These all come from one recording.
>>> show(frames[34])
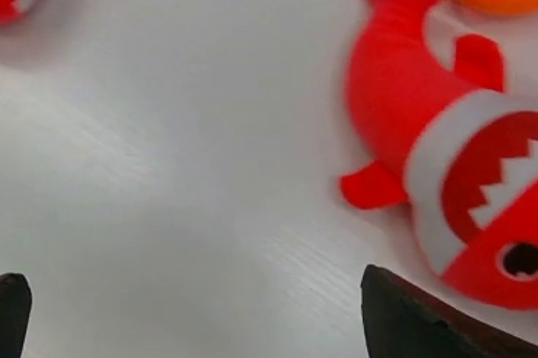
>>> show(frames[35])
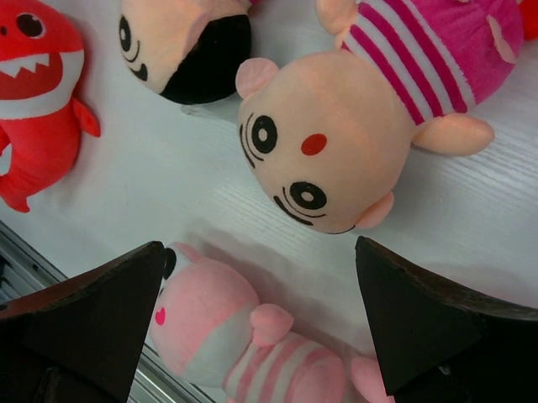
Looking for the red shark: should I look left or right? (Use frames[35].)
left
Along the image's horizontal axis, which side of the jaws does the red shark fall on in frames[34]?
right
